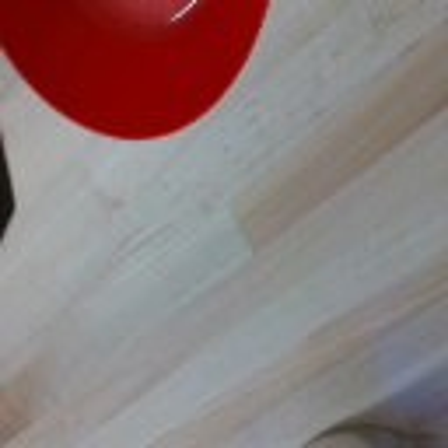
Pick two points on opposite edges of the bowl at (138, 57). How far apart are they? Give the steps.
True size ≈ 8.9 cm
Edges: (19, 70), (239, 70)
Size in the image = 239 - 19 = 220 px
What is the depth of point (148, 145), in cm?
23.4
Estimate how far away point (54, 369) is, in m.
0.305
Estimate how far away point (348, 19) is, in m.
0.208
